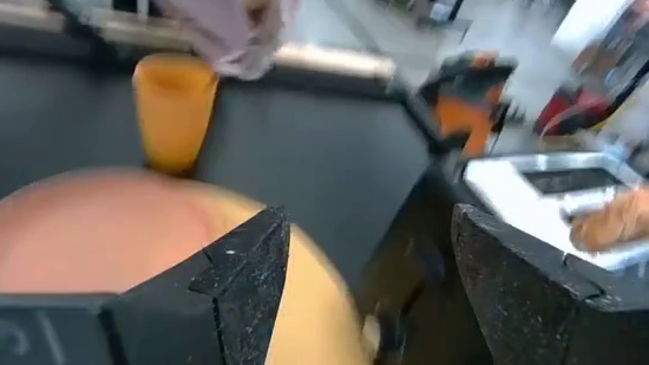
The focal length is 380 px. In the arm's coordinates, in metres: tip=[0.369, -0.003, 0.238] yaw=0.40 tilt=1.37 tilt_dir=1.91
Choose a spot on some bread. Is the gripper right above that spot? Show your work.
Bread: at (637, 216)
Going straight down, the gripper lands: below the image
Gap right in the image ≈ 0.215 m
Gap up in the image ≈ 0.114 m
Image right, in the arm's axes = (cos(yaw), sin(yaw)) = (cos(0.40), sin(0.40)) = (0.921, 0.389)
Image up, in the arm's axes = (-sin(yaw), cos(yaw)) = (-0.389, 0.921)
Move = gap right × image right + gap up × image up = 0.215 × (0.921, 0.389) + 0.114 × (-0.389, 0.921) = (0.154, 0.189) m
Goal = tip + move = (0.369, -0.003) + (0.154, 0.189) = (0.523, 0.186) m
Distance to move = √(0.154² + 0.189²) = 0.244 m
Lined up (within 0.02 m)? 0.244 ≥ 0.02, so no
